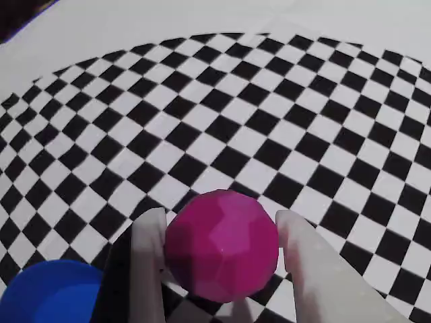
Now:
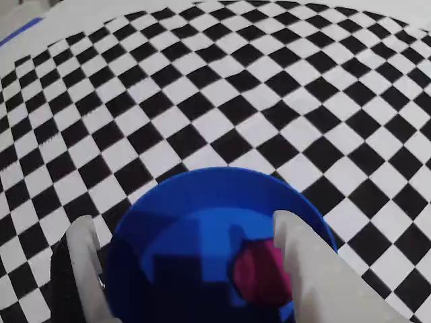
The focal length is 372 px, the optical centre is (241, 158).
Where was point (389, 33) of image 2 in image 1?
[218, 52]
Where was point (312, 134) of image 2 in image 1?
[136, 195]
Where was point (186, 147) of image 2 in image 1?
[37, 235]
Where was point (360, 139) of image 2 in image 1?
[185, 187]
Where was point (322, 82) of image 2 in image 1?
[143, 135]
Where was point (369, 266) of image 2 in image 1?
[213, 317]
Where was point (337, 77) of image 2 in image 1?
[158, 125]
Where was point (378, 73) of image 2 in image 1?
[203, 105]
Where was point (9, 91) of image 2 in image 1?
out of view
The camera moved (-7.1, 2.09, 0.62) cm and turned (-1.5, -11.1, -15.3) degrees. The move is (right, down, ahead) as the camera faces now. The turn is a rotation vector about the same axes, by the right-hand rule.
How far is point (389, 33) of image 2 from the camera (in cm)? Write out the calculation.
Match in image 1: (218, 52)
Lens distortion: too large to triangulate
Depth by eye ≈ 29.7 cm
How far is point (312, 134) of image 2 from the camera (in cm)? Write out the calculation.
Match in image 1: (136, 195)
Lens distortion: too large to triangulate
Depth by eye ≈ 23.4 cm
